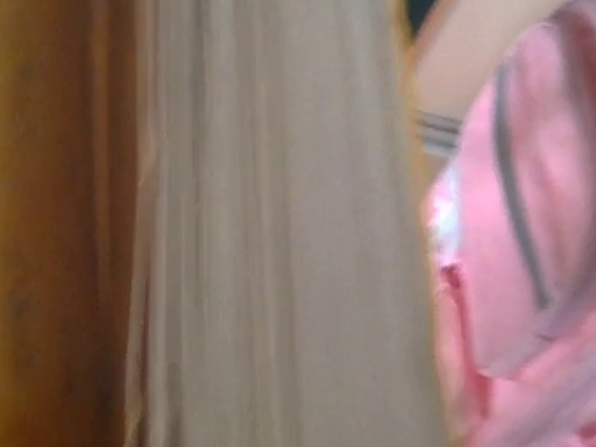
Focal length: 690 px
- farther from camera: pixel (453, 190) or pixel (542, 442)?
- Pixel (453, 190).
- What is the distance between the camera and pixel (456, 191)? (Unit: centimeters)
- 50.5 cm.
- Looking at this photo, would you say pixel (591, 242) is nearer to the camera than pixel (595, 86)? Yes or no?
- Yes.
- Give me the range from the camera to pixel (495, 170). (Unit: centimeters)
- 43.0 cm.
